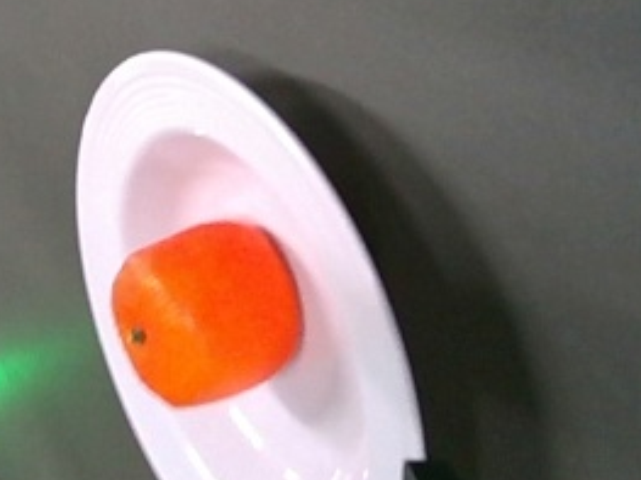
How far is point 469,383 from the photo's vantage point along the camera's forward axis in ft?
0.955

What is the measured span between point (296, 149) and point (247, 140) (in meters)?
0.028

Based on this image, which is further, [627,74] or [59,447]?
[59,447]

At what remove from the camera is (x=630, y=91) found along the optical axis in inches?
8.73

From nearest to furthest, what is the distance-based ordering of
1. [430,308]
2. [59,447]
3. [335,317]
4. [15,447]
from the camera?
[430,308], [335,317], [59,447], [15,447]

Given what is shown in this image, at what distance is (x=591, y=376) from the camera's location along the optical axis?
0.255m

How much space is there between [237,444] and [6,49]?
0.928 feet

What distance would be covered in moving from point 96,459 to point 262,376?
290mm

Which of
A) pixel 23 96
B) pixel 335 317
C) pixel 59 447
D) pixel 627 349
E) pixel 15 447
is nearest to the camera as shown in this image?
pixel 627 349

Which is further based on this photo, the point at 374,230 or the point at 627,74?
the point at 374,230

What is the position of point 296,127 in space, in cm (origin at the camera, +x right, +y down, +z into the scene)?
(-0.9, -3.9, 32.5)

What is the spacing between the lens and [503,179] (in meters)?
0.258

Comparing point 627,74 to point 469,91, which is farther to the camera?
point 469,91

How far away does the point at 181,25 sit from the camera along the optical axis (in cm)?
36.6

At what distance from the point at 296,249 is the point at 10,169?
1.055 feet

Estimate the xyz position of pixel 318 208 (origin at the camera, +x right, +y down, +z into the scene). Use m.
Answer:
(-0.001, -0.009, 0.267)

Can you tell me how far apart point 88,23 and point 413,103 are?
0.218 m

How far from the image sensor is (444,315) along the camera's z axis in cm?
29.1

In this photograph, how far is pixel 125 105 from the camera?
1.151 ft

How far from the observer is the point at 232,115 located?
0.948 feet

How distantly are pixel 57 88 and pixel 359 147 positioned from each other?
245 mm

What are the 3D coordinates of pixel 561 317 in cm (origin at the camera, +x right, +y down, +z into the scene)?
(6.0, 1.9, 25.7)

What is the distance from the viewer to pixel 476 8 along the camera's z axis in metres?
0.248
